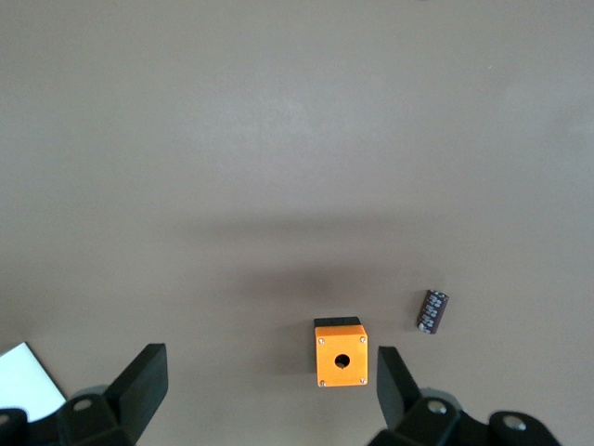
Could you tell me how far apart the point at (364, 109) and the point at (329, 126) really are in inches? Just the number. 2.2
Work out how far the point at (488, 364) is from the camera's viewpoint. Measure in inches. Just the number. 23.0
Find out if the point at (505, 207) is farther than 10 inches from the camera Yep
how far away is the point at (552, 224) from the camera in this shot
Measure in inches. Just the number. 21.6
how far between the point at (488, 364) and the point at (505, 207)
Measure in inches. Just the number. 10.2
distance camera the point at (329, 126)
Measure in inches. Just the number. 20.4
